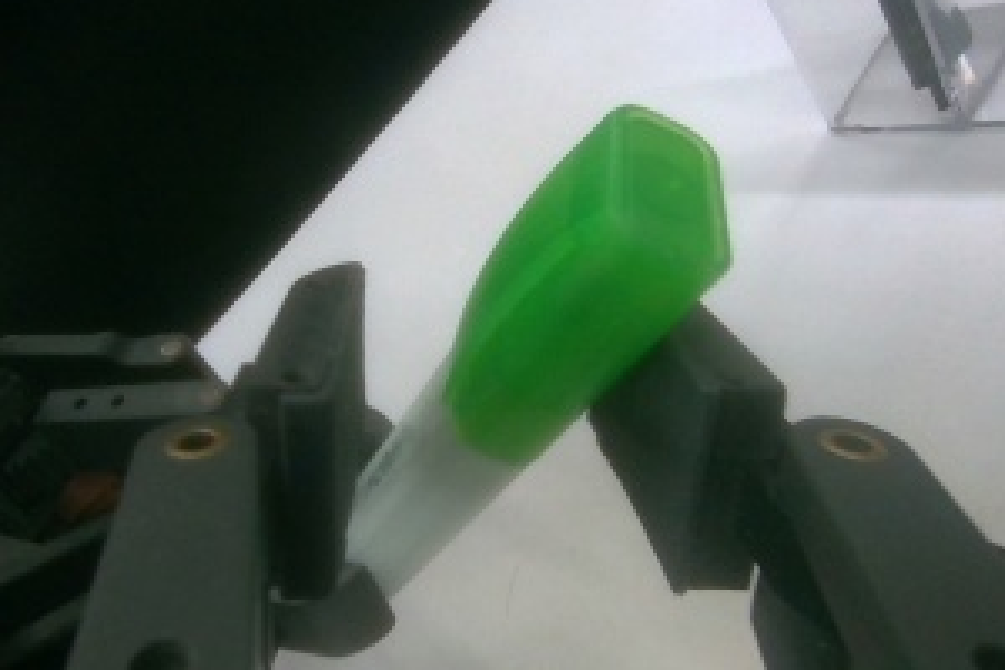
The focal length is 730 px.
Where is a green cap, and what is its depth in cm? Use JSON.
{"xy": [611, 256], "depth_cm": 7.1}
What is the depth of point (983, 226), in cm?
19.4
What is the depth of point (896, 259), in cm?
20.5
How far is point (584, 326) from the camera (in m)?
0.076
